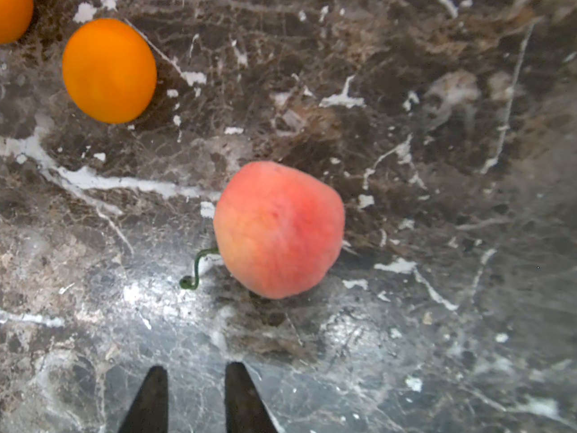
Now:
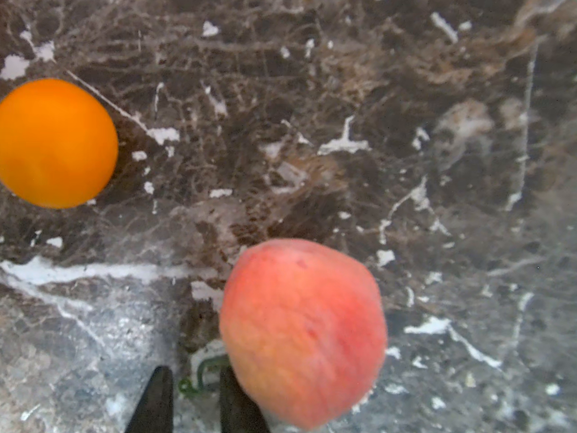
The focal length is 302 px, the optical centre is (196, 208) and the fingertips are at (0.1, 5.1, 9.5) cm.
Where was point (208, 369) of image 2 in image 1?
[205, 273]
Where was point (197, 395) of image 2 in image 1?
[194, 294]
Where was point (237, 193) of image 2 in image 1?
[247, 132]
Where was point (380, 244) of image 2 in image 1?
[363, 189]
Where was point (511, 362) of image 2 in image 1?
[466, 308]
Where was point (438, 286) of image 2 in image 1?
[409, 232]
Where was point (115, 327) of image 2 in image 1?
[137, 230]
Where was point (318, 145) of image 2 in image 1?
[320, 98]
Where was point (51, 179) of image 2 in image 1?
[106, 96]
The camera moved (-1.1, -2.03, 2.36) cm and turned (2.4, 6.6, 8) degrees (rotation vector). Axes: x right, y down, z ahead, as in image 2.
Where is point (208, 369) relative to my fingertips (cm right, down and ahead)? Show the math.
In image 1: (205, 273)
Lens distortion: small
With the camera's turn undone = (205, 273) rotated by (-2.4, -6.6, -8) degrees = (180, 287)
Disparity in y = 287 - 369 = -82 px
Pixels from centre = 287 - 208 = 79 px
Depth = (focal length * move down - pixels from centre * move ahead) / disparity = (302 * (-2.03) - 79 * 2.36) / (-82) = (-613.06 - 186.44) / (-82) = -799.5 / (-82) = 9.8 cm
Right of the camera ≈ 0.4 cm
Down from the camera ≈ 4.8 cm
Offset = (right, down, depth) - fingertips = (0.4, 4.8, 9.8) - (0.1, 5.1, 9.5) = (0.3, -0.3, 0.3) cm
Between the fingers? yes
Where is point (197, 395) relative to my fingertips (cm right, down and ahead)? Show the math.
In image 1: (194, 294)
Lens distortion: small
With the camera's turn undone = (194, 294) rotated by (-2.4, -6.6, -8) degrees = (172, 310)
Disparity in y = 310 - 395 = -85 px
Pixels from centre = 310 - 208 = 102 px
Depth = (focal length * move down - pixels from centre * move ahead) / disparity = (302 * (-2.03) - 102 * 2.36) / (-85) = (-613.06 - 240.72) / (-85) = -853.78 / (-85) = 10.0 cm
Right of the camera ≈ 0.0 cm
Down from the camera ≈ 5.8 cm
Offset = (right, down, depth) - fingertips = (0.0, 5.8, 10.0) - (0.1, 5.1, 9.5) = (-0.1, 0.7, 0.5) cm
Between the fingers? yes
